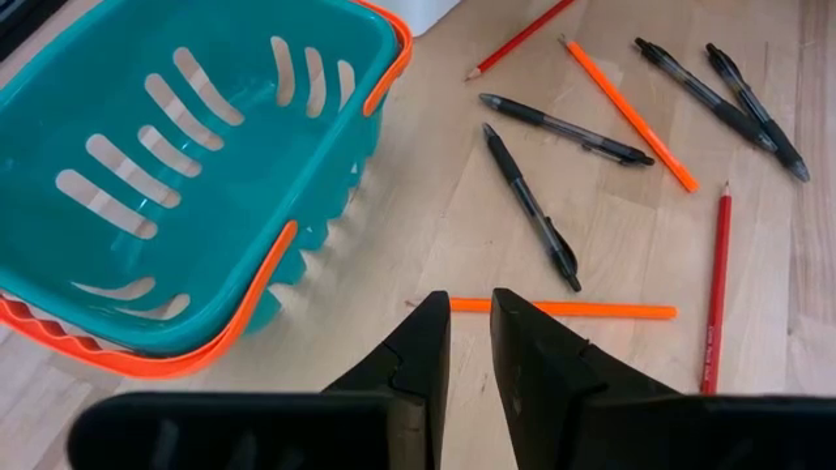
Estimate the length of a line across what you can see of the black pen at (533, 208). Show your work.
Real size: about 13.9 cm
Edge pixels: (483, 124), (580, 287)
Size in the image = sqrt((580 - 483)^2 + (287 - 124)^2) = 190 px
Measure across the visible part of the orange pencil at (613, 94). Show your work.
Real size: about 16.2 cm
Edge pixels: (569, 42), (695, 190)
Size in the image = sqrt((695 - 569)^2 + (190 - 42)^2) = 194 px
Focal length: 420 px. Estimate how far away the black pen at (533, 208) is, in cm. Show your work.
Distance = focal length * real size / size in the image = 420 * 13.9 / 190 = 30.7 cm
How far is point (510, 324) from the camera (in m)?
0.085
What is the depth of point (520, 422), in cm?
8.1
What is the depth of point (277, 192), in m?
0.301
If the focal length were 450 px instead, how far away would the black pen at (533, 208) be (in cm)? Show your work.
Distance = focal length * real size / size in the image = 450 * 13.9 / 190 = 32.9 cm
